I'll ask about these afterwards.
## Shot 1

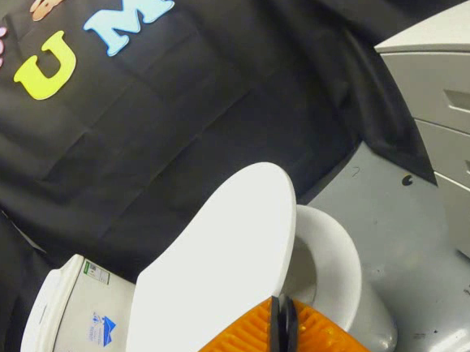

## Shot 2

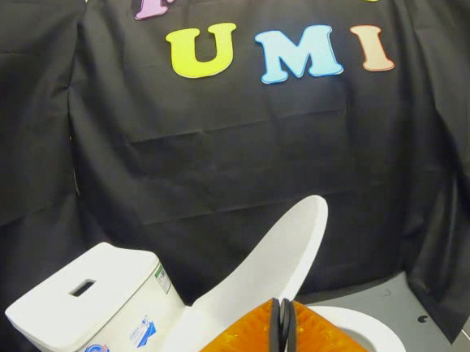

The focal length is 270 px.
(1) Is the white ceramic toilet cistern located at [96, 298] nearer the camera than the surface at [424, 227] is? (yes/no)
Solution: Yes.
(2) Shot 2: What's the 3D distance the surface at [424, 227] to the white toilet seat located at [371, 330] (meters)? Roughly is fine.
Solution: 1.00 metres.
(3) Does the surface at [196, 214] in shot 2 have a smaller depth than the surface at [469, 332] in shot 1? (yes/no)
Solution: No.
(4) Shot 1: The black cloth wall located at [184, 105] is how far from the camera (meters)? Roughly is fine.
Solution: 1.06 metres.
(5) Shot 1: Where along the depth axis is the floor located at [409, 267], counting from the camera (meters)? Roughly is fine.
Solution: 0.53 metres.
